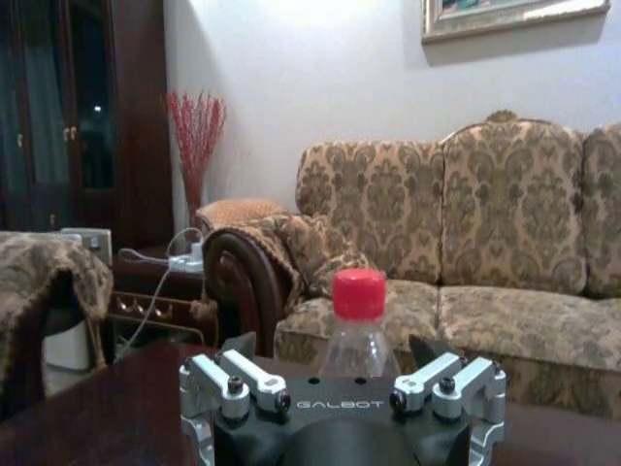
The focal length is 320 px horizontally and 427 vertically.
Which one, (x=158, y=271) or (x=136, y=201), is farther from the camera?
(x=136, y=201)

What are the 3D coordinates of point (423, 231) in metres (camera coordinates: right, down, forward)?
(0.511, -0.026, 1.440)

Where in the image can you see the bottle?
(357, 335)

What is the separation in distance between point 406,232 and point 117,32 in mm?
1974

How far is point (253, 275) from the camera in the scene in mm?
1130

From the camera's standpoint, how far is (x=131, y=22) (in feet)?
6.731

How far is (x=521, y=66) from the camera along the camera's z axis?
5.092 feet

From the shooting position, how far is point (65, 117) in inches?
85.14

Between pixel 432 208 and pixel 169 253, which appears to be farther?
pixel 169 253

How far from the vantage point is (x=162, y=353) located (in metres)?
0.658

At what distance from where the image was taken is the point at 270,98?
6.757 ft

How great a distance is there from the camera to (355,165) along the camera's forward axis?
157.9 centimetres

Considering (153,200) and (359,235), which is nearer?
(359,235)

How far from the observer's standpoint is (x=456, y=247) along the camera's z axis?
4.531 feet

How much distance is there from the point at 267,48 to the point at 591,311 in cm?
192.5

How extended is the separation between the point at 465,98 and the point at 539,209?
1.993 ft

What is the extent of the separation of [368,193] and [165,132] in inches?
64.12

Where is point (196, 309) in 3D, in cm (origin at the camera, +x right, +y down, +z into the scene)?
(-44.7, 20.3, 122.3)
